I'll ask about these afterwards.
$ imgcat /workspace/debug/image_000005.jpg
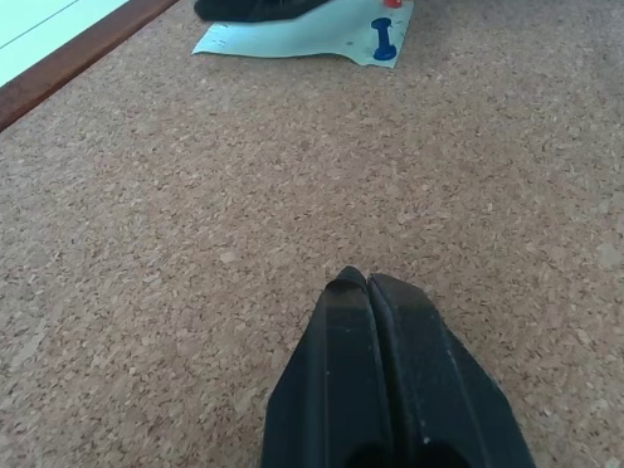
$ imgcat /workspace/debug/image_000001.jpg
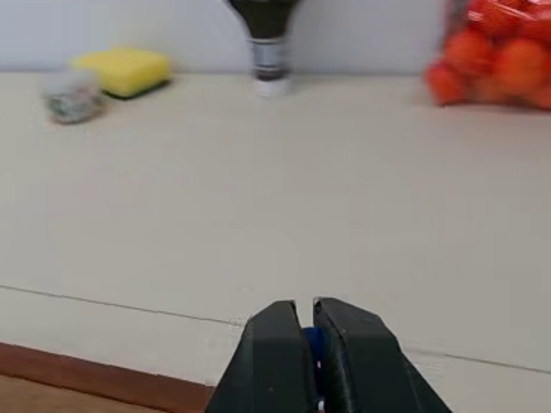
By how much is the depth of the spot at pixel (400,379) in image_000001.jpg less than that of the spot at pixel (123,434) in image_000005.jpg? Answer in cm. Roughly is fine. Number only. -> 2
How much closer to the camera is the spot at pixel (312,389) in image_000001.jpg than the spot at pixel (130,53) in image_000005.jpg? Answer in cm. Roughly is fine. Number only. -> 12
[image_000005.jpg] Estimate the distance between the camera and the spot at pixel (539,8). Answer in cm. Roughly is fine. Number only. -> 19
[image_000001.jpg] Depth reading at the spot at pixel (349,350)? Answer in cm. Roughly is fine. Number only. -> 8
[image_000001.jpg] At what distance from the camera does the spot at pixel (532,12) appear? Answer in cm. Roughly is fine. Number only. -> 49
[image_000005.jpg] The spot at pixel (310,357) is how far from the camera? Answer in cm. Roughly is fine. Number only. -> 7
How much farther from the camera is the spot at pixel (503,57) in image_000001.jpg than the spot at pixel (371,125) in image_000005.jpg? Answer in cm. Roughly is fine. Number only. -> 35
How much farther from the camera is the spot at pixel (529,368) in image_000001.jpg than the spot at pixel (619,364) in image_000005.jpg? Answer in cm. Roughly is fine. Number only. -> 18
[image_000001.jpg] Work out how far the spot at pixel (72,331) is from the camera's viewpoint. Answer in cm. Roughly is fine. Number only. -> 31
